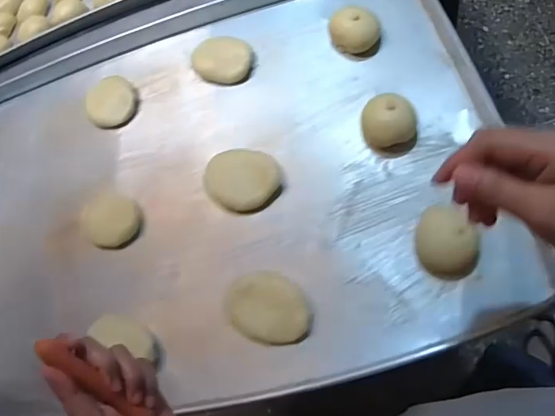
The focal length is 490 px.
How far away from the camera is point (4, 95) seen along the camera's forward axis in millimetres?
631

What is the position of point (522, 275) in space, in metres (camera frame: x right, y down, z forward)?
(0.218, 0.068, 0.399)

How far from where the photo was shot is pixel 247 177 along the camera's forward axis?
1.596ft

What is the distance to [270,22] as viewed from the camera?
21.75 inches

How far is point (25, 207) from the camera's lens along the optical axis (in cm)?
54.1

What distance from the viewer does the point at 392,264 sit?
1.422ft

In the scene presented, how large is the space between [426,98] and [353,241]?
169 mm

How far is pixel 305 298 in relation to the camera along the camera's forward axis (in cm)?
44.0

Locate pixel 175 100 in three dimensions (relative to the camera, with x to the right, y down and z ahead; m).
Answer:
(-0.119, -0.120, 0.543)

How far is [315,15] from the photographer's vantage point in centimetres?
54.5

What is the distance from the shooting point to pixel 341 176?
1.553 feet

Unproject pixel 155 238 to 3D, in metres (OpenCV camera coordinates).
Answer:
(-0.125, 0.034, 0.491)

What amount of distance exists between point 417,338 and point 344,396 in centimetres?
92.4

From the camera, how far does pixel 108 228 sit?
50.2 cm
